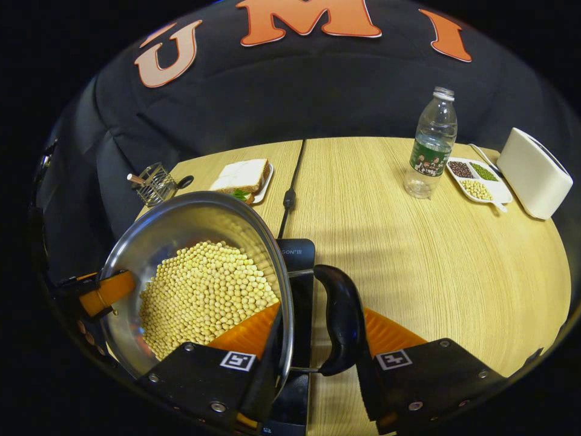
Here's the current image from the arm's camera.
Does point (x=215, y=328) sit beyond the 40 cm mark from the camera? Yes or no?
No.

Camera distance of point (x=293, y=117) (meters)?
Its depth is about 0.495 m.

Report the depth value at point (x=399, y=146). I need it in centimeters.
42.3 cm or so.

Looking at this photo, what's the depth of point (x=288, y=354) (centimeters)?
7.7 cm or so.

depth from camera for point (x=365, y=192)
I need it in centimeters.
About 34.4 cm from the camera.

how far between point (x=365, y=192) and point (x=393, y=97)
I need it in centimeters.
Just about 35.0 cm.

